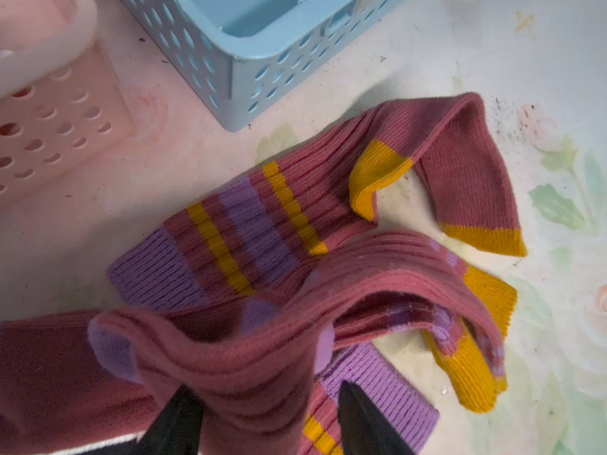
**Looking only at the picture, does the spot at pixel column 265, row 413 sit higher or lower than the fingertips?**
In the picture, the spot at pixel column 265, row 413 appears lower than the fingertips.

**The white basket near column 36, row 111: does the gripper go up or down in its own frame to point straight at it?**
You'd move up.

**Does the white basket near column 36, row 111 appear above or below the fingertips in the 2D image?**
In the 2D image, the white basket near column 36, row 111 is above the fingertips.

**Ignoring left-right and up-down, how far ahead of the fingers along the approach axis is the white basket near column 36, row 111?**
About 5 centimetres, forward only.

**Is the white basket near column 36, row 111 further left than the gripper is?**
Yes.

